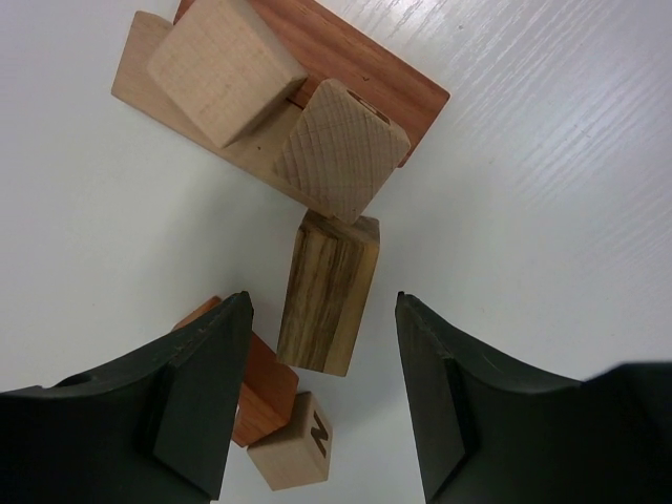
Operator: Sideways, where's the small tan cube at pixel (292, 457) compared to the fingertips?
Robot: left 15mm
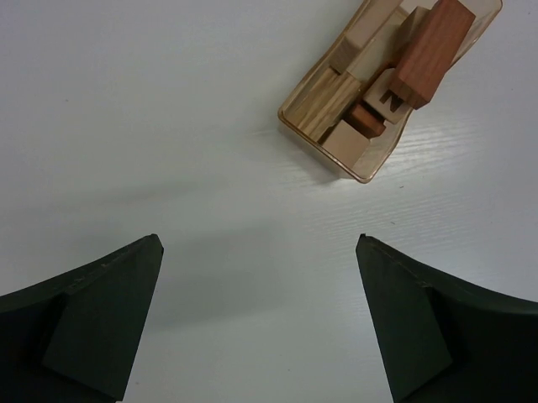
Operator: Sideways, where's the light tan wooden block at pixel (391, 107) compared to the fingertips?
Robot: right 97mm
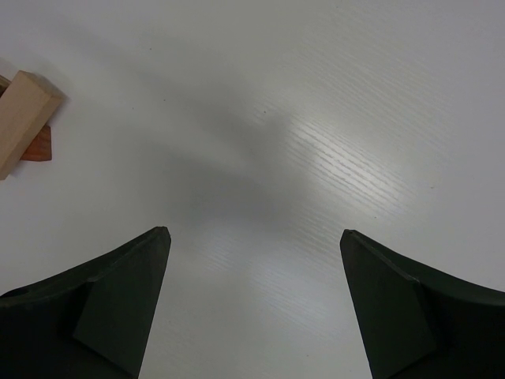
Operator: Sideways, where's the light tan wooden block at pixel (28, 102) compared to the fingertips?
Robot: left 171mm
